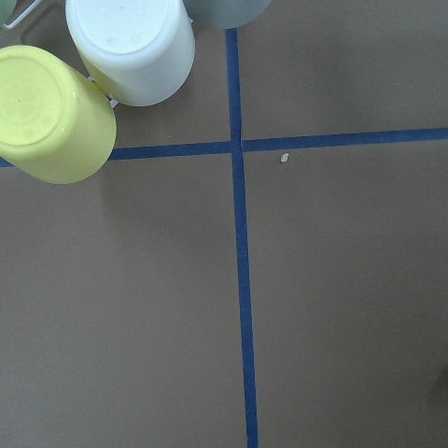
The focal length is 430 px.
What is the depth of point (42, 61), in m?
0.214
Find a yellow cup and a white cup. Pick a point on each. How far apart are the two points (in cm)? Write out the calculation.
Yellow cup: pixel (33, 109), depth ≈ 21.5 cm
White cup: pixel (134, 44), depth ≈ 21.5 cm
Offset across the image ≈ 6.0 cm
Depth offset = 21.5 - 21.5 = 0.0 cm
Total distance = √(offset across the image² + depth offset²) = √(6.0² + 0.0²) = 6.0 cm
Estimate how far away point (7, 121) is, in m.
0.215
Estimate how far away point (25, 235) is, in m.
0.377
